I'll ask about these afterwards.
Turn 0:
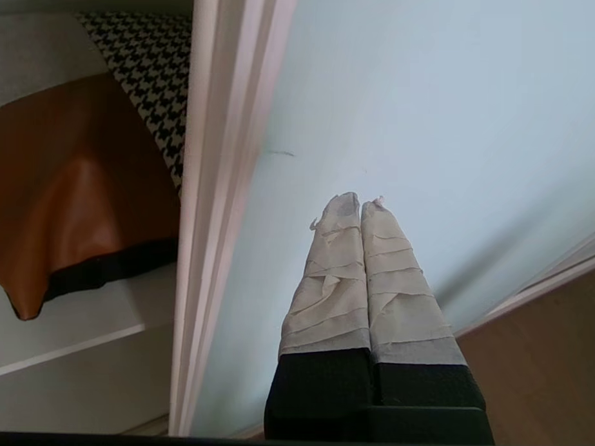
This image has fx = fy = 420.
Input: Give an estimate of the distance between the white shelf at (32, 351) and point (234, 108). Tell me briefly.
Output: Roughly 40.3 centimeters in a straight line.
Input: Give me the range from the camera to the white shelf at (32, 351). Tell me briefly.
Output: Maybe 42.3 centimeters.
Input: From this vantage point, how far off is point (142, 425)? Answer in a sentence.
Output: Point (142, 425) sits about 78.9 centimeters away.
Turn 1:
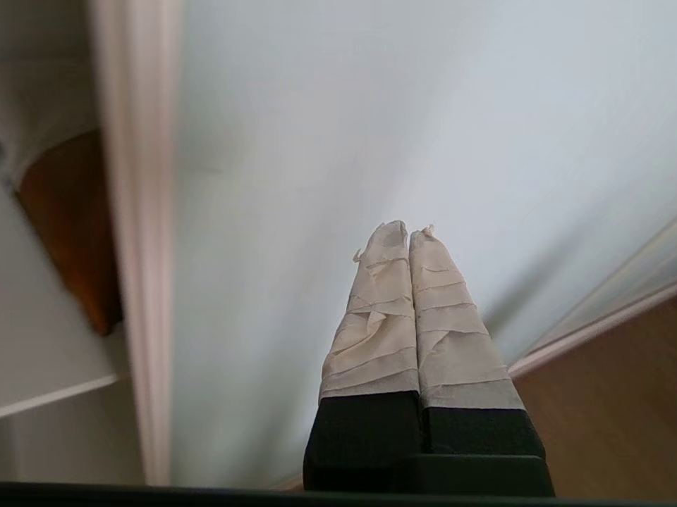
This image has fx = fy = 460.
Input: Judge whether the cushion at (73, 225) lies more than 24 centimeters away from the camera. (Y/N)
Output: Y
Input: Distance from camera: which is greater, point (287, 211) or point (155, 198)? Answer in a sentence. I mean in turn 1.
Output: Point (287, 211) is deeper.
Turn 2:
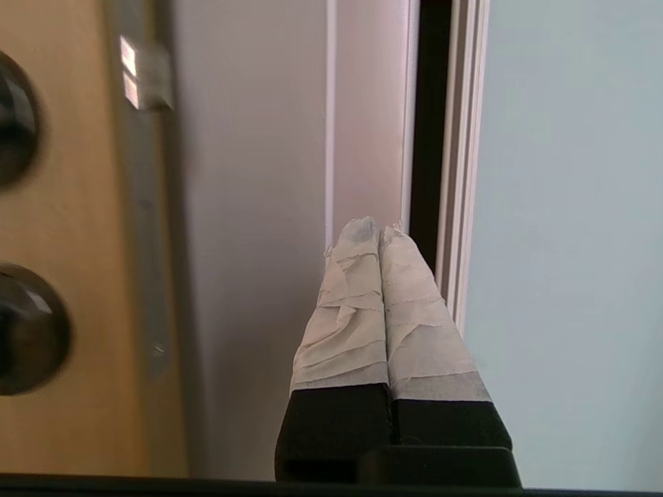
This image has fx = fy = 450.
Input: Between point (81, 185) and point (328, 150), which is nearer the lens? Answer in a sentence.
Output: Point (81, 185) is closer to the camera.
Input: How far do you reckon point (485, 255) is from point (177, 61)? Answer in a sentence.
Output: They're about 23.6 centimeters apart.
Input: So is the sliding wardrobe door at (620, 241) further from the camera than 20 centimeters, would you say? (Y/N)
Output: Y
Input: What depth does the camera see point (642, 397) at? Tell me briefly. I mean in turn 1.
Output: 137.4 centimeters, roughly.
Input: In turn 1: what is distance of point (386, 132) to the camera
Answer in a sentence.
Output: I'd estimate 25.0 centimeters.
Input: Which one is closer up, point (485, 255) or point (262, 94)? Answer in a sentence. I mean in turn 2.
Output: Pretty sure it's point (262, 94).
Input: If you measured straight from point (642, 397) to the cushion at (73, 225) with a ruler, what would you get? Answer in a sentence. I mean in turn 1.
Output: It comes to 159.4 centimeters.
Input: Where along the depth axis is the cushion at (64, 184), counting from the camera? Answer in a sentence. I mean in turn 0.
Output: I'd estimate 43.1 centimeters.
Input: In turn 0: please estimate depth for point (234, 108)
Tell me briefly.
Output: 14.8 centimeters or so.
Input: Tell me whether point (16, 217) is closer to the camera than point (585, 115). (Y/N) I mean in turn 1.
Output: N
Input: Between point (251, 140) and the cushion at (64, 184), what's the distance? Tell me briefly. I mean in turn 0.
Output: approx 34.3 centimeters
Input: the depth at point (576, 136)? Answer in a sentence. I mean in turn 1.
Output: Its depth is about 36.4 centimeters.
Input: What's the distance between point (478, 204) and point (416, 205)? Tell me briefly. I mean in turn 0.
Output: Straight line: 9.9 centimeters.
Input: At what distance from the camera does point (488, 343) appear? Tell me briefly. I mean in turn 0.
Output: Estimated at 122.6 centimeters.
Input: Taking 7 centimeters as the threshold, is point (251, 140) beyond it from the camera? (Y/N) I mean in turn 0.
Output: Y
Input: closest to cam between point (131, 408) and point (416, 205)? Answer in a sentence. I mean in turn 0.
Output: Point (416, 205) is closer.
